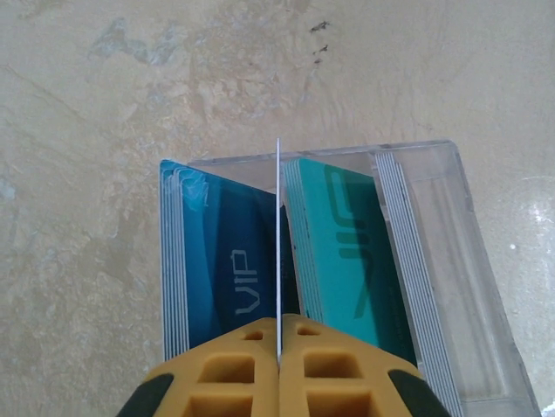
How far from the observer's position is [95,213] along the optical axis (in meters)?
0.186

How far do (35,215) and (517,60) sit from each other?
0.282m

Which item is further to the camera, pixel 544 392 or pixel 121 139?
pixel 121 139

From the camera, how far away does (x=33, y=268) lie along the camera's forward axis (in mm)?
180

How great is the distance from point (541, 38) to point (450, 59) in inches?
1.99

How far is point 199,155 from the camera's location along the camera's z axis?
0.620ft

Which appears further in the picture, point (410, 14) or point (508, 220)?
point (410, 14)

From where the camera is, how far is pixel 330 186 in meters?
0.124

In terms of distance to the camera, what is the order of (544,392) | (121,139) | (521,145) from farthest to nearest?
(121,139)
(521,145)
(544,392)

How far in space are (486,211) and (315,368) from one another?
0.448ft

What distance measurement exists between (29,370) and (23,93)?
6.46 inches

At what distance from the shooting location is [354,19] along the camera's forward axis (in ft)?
0.667

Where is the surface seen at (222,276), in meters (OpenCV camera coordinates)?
(-0.016, 0.020, 0.101)

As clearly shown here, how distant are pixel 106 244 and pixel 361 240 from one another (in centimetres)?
13.5

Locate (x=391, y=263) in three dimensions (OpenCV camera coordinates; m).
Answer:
(0.041, 0.020, 0.122)

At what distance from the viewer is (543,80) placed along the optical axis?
7.14 inches

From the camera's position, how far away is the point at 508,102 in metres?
0.180

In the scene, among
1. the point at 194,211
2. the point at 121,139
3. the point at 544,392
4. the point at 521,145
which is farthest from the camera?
the point at 121,139

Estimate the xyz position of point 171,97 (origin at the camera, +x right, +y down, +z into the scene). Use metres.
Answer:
(-0.063, -0.066, 0.201)

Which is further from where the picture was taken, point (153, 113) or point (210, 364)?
point (153, 113)

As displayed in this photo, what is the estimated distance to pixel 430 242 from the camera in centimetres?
16.3

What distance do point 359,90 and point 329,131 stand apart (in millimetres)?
31

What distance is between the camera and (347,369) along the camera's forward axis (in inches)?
2.80
